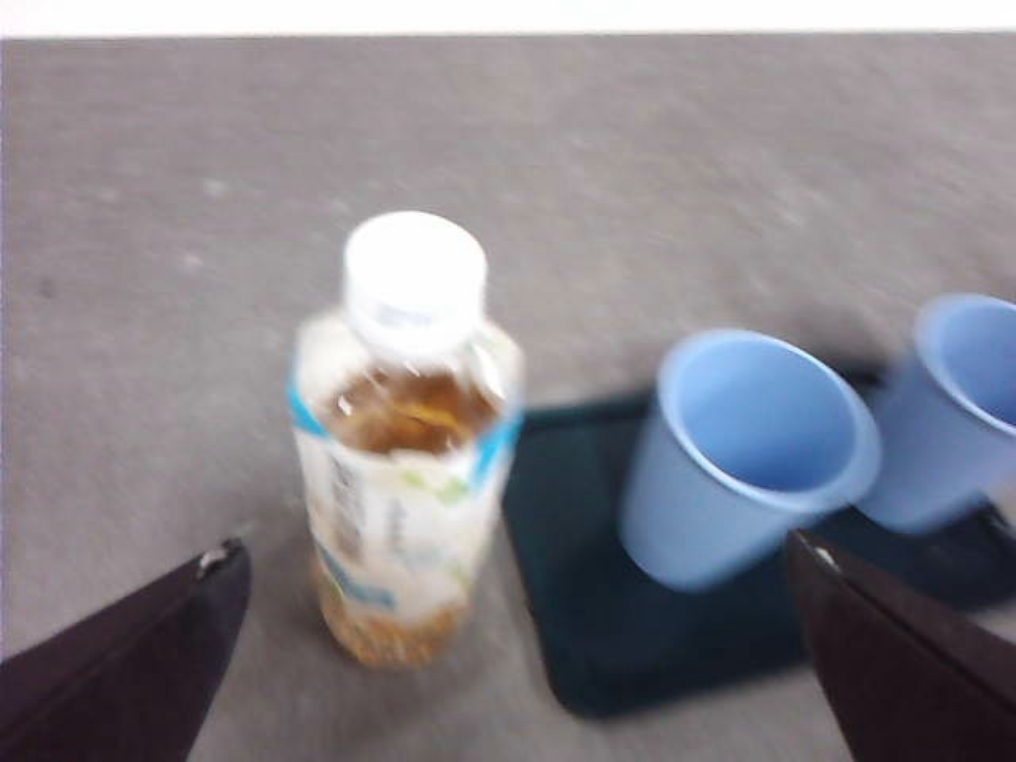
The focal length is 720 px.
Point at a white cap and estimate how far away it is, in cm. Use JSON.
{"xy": [415, 265], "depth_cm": 15.8}
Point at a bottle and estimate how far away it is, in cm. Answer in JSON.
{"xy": [407, 381], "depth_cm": 17.0}
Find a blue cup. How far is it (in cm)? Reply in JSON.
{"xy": [759, 443], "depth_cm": 33.3}
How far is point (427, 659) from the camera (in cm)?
31.1
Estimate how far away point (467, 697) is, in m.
0.306
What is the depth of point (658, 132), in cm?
59.6
